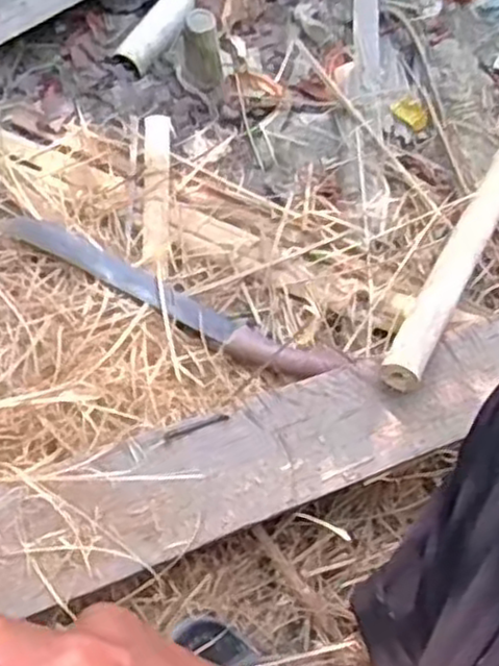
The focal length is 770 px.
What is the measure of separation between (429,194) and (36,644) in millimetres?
809

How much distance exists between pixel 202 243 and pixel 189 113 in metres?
0.213

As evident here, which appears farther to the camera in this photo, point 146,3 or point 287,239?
point 146,3

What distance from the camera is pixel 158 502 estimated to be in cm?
65.0

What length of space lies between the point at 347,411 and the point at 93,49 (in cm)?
64.4

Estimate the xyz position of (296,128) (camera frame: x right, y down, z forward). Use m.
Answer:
(0.060, -0.257, 0.990)

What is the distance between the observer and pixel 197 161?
3.209ft

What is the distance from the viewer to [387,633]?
0.631m

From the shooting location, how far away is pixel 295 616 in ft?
2.440

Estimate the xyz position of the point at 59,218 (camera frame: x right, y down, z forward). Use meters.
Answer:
(-0.216, -0.129, 0.892)

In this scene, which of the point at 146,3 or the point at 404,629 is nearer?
the point at 404,629

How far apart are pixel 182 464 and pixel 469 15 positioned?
79.0 cm

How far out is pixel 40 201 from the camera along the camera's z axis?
898 millimetres

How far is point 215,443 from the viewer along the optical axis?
67.2 cm

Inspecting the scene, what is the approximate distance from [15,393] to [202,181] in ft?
1.140

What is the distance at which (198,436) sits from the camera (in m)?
0.670

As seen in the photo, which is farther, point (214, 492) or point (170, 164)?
point (170, 164)

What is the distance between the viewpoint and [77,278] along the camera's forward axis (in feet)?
2.835

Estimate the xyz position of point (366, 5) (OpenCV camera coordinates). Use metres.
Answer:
(0.160, -0.445, 1.075)

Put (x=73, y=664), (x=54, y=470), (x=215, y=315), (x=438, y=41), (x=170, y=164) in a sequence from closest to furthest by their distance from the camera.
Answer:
(x=73, y=664)
(x=54, y=470)
(x=215, y=315)
(x=170, y=164)
(x=438, y=41)

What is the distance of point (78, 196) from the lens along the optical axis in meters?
0.907

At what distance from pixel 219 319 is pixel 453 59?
0.507 metres

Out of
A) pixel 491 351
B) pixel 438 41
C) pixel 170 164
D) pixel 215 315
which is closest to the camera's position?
pixel 491 351
